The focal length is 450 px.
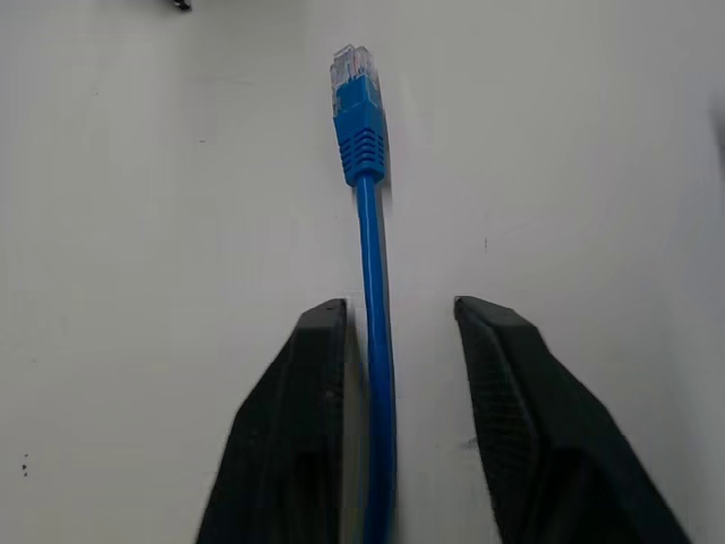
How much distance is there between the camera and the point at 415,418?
3.86 inches

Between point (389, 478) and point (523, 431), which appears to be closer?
point (523, 431)

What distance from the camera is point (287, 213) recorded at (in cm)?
12.2

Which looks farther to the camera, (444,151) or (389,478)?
(444,151)

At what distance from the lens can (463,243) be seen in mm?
114

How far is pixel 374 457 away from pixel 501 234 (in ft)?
0.205

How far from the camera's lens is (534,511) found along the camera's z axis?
63 millimetres

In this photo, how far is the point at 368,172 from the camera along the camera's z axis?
0.376 feet

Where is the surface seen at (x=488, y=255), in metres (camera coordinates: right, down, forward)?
(0.033, -0.005, 0.113)

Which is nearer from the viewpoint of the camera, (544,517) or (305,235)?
(544,517)

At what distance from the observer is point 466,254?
11.3 cm

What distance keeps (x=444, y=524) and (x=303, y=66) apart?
13.2cm

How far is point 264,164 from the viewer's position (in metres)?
0.129

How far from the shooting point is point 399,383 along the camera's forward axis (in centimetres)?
10.1

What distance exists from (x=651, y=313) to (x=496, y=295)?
0.036 metres

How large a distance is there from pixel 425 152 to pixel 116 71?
4.37 inches

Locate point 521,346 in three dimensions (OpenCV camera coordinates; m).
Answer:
(0.027, 0.012, 0.073)
